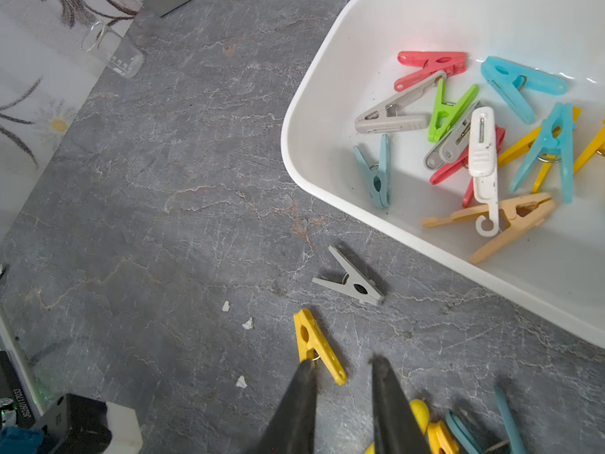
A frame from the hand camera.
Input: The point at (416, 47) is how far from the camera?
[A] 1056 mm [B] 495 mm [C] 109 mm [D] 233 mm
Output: D
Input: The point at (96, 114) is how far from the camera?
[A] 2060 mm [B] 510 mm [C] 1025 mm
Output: B
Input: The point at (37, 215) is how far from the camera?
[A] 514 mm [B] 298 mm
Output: A
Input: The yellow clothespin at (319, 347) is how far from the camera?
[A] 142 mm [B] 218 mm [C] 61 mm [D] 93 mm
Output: B
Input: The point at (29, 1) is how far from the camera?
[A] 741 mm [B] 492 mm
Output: B
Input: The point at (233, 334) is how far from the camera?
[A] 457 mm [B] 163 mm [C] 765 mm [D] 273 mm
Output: D
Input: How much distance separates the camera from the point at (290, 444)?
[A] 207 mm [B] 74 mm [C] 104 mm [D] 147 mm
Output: B
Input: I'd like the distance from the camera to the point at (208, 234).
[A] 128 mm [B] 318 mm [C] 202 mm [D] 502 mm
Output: B
